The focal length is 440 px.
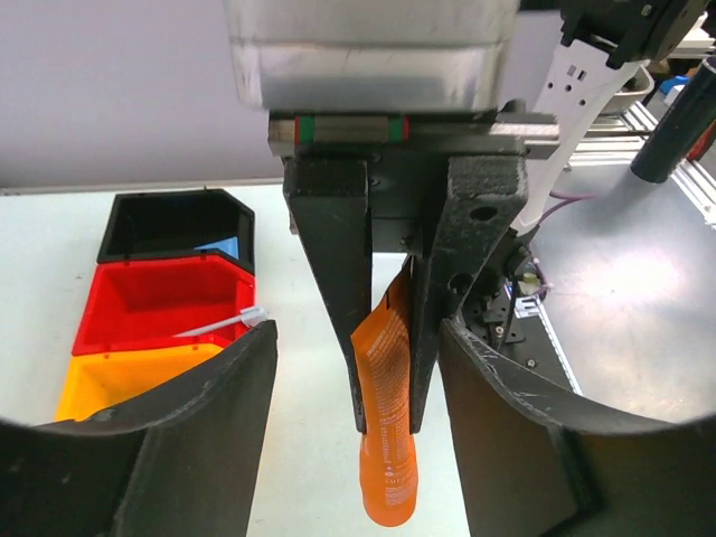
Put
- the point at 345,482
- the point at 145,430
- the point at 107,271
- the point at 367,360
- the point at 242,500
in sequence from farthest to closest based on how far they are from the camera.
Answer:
the point at 107,271
the point at 345,482
the point at 367,360
the point at 242,500
the point at 145,430

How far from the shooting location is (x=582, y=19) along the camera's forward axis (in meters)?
0.36

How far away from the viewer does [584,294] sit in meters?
0.64

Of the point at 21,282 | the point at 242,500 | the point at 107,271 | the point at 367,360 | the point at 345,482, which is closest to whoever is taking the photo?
the point at 242,500

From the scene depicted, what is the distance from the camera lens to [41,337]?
20.97 inches

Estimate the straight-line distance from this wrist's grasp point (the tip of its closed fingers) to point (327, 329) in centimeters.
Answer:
42.7

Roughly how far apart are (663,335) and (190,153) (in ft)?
2.58

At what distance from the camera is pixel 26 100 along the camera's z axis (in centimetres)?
64.0

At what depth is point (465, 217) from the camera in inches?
4.89

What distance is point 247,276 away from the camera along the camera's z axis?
56.2cm

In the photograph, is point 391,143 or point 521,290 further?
point 521,290

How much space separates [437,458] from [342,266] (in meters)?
0.41

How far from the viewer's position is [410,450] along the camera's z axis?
0.632 feet

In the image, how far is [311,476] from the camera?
45.9 centimetres

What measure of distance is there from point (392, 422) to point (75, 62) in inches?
27.55

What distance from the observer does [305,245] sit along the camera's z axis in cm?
13.5

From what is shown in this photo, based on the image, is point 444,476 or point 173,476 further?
point 444,476

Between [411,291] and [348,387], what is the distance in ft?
1.26

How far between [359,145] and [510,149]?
0.04m

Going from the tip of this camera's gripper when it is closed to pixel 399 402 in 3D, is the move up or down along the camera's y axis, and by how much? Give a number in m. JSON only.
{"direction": "down", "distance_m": 0.033}

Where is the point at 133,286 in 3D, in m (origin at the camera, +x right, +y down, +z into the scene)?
(-0.282, 0.019, 0.537)

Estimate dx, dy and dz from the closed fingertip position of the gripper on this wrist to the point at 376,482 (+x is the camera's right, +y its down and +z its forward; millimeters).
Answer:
(9, 82, 55)

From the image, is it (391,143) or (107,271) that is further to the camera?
(107,271)

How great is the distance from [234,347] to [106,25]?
0.65 m

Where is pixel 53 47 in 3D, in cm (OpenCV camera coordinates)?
(-42.1, -30.6, 59.1)

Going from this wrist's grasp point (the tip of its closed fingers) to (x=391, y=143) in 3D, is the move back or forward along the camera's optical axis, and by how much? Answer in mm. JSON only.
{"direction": "back", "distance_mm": 35}

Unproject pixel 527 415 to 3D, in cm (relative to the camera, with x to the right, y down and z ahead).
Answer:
(3.0, 2.6, 7.8)
